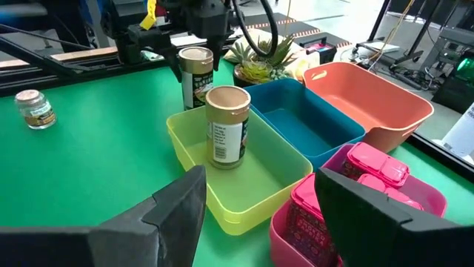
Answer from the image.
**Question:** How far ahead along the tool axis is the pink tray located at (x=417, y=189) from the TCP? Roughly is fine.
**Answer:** 15cm

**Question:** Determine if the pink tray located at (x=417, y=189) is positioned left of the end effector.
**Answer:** no

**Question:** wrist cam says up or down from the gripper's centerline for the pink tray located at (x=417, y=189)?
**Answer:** down

